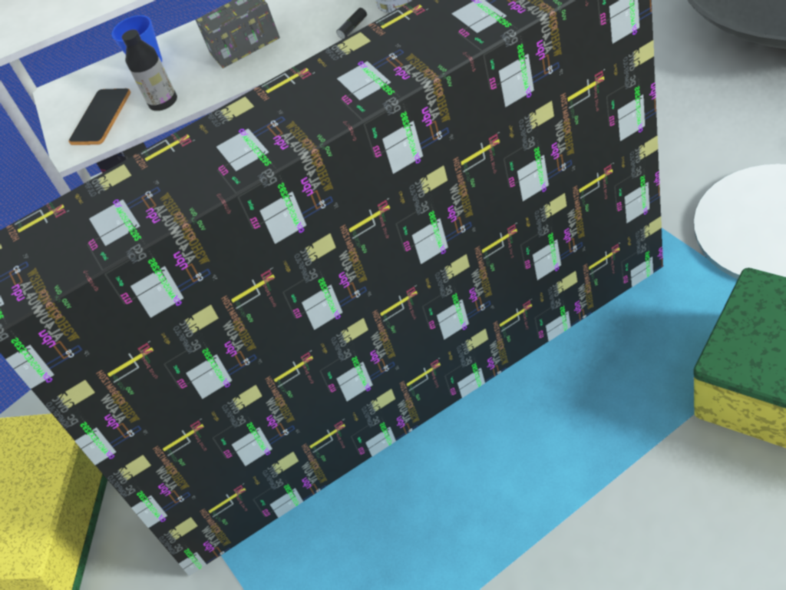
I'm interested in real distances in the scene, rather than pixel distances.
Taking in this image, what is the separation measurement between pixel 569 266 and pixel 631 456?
97 millimetres

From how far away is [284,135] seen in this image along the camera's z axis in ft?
1.314

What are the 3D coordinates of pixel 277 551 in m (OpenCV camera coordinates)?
(-0.056, 0.124, 0.507)

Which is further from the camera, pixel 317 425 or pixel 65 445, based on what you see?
pixel 65 445

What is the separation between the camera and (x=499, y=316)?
20.24 inches

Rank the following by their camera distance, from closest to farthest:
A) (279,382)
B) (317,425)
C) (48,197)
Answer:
(279,382)
(317,425)
(48,197)

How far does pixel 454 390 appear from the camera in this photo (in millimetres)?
531

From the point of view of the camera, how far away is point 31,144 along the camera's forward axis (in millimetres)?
1797

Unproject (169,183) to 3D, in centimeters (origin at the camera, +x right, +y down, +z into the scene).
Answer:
(-8.5, -4.2, 39.7)

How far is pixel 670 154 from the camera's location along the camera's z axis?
61.8cm

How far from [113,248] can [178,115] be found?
1571mm

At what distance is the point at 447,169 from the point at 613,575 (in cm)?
19.3

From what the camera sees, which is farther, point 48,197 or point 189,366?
point 48,197

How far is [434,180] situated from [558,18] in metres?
0.082

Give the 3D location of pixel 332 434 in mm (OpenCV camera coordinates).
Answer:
(-29, 67, 501)

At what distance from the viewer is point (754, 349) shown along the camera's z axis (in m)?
0.474

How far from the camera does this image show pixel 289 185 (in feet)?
1.297

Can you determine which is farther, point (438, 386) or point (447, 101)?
point (438, 386)

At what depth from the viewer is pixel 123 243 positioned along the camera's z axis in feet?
1.252

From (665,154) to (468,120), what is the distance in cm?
23.6

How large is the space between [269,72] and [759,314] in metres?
1.543

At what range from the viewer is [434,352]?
1.654 ft

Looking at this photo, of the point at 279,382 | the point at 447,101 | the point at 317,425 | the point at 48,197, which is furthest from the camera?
the point at 48,197
